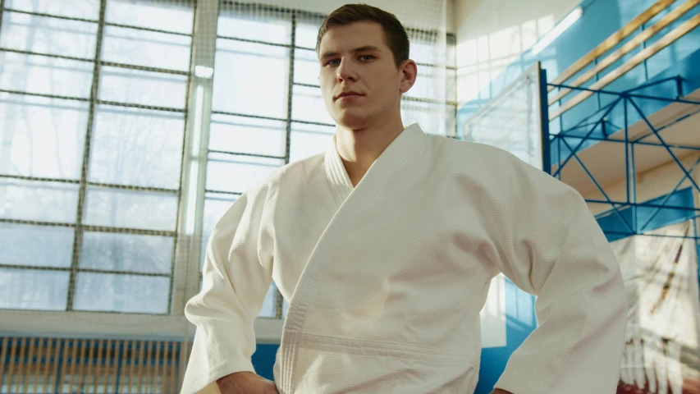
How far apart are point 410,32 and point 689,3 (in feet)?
13.4

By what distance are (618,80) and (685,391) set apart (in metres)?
2.23

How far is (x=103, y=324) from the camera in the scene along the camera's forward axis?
21.1 feet

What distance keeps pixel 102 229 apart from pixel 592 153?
15.7 feet

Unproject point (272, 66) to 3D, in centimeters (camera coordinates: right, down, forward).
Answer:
(-92, -154, 773)

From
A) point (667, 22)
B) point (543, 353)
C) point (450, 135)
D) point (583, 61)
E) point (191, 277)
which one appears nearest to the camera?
point (543, 353)

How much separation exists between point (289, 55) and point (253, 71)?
1.59 feet

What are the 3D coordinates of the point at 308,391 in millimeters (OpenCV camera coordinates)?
(-59, 275, 923)

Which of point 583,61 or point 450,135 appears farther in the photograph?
point 450,135

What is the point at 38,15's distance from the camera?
7.12 m

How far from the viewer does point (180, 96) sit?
286 inches

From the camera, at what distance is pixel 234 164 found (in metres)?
7.28

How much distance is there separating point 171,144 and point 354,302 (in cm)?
650

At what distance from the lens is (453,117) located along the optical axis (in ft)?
27.4

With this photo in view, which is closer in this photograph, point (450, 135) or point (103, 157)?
point (103, 157)

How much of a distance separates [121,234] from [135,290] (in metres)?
0.60

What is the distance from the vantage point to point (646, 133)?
4535 millimetres

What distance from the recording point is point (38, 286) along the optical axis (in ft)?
21.5

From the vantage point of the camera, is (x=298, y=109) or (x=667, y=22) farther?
(x=298, y=109)

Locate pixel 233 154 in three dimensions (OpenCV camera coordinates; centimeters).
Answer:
(-131, -47, 730)

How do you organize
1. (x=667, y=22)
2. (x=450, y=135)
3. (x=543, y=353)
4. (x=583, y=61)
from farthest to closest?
(x=450, y=135) > (x=583, y=61) > (x=667, y=22) > (x=543, y=353)

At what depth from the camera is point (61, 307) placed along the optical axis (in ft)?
21.4

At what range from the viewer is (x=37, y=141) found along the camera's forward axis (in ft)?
22.5
